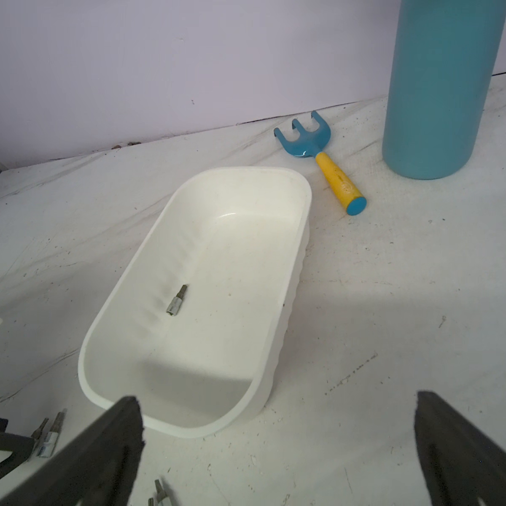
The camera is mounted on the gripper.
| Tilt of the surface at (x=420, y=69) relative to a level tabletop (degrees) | 88 |
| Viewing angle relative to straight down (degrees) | 41 |
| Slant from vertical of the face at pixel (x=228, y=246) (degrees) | 90 |
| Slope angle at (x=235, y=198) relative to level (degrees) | 79 |
